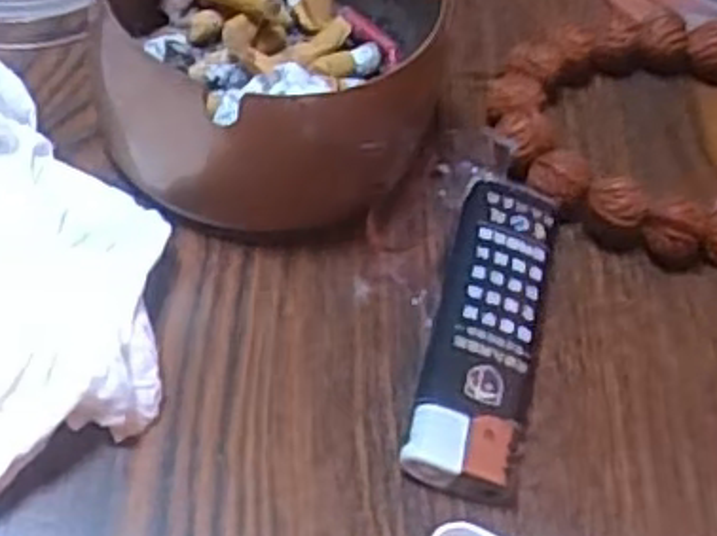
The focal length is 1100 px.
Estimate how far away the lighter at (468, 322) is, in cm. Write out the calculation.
Edges: (507, 179), (451, 494)
Actual size: about 7.4 cm
Apparent size = sqrt((507 - 451)^2 + (494 - 179)^2) = 320 px
Depth = focal length * actual size / apparent size = 1100 * 7.4 / 320 = 25.4 cm
